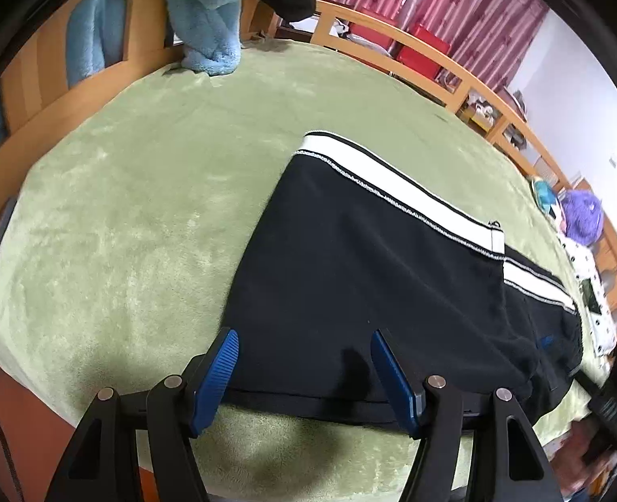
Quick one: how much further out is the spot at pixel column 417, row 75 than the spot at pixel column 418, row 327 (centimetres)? 63.0 cm.
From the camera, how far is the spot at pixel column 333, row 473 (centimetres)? 11.0 cm.
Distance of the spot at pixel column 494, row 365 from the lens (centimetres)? 15.9 cm.
